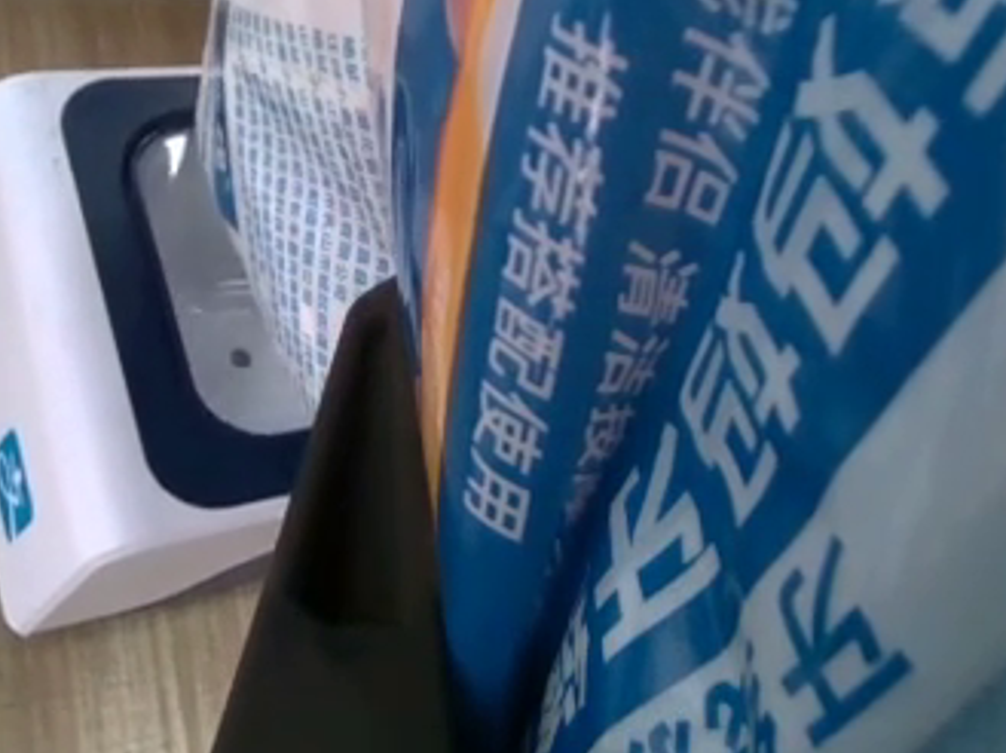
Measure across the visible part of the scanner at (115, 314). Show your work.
Actual size ≈ 10.3 cm
Opposite edges: (63, 71), (176, 595)
Apparent size = √((176 − 63)² + (595 − 71)²) = 536 px
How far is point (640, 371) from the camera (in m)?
0.069
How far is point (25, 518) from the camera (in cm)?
18.0
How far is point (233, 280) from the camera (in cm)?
18.2
